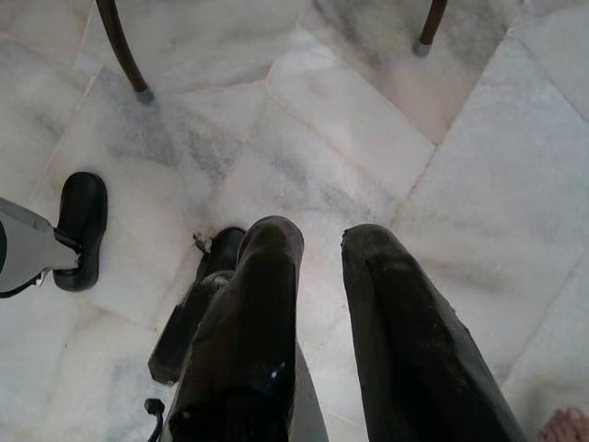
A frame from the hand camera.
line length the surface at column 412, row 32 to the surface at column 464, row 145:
215 mm
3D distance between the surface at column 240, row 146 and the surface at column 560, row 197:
577 mm
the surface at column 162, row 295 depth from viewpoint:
636 mm
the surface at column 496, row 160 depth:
648 mm
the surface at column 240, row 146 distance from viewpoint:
629 mm
